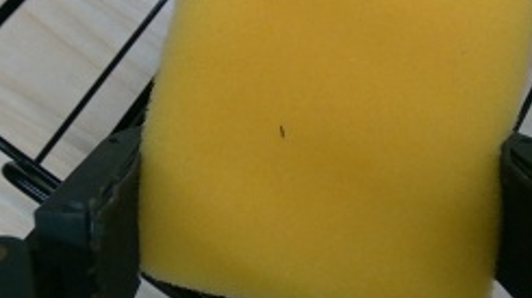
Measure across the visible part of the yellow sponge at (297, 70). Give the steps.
Physical size: about 6.6 cm
Endpoints: (165, 48), (514, 108)
Size in the image = sqrt((514 - 165)^2 + (108 - 48)^2) = 354 px
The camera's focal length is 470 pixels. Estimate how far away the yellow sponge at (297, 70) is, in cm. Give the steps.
Depth = focal length * physical size / size in the image = 470 * 6.6 / 354 = 8.8 cm
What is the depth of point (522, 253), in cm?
7.9
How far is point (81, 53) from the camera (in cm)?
17.6
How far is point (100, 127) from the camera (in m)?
0.167
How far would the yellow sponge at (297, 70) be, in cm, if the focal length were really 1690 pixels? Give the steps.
Depth = focal length * physical size / size in the image = 1690 * 6.6 / 354 = 31.5 cm
